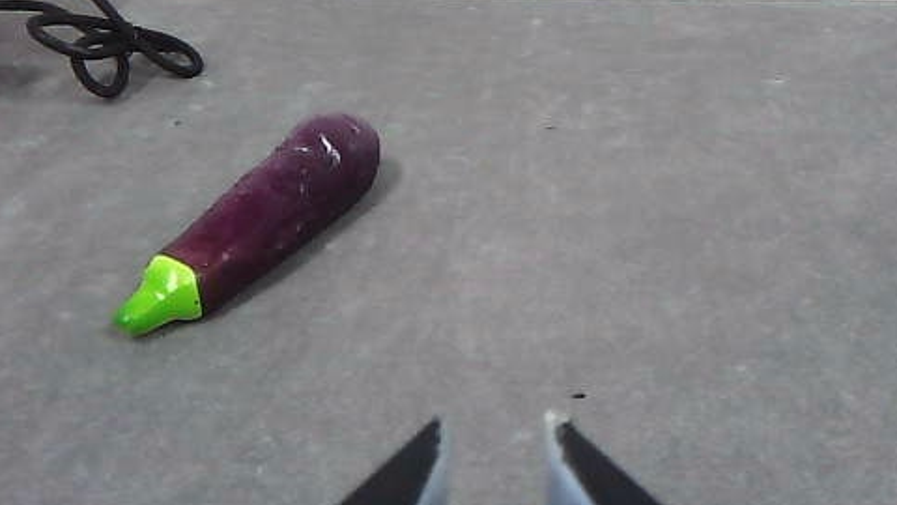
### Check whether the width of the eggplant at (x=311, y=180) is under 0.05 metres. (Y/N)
Y.

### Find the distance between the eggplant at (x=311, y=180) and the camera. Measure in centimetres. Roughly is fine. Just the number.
38

